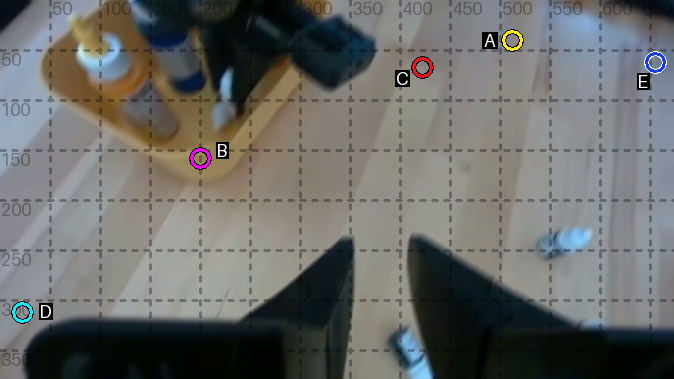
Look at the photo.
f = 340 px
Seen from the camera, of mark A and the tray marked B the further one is mark A.
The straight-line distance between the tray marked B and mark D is 7 inches.
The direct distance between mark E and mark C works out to 12 inches.
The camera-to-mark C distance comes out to 14 inches.
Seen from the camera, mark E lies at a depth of 16 inches.
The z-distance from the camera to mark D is 10 inches.
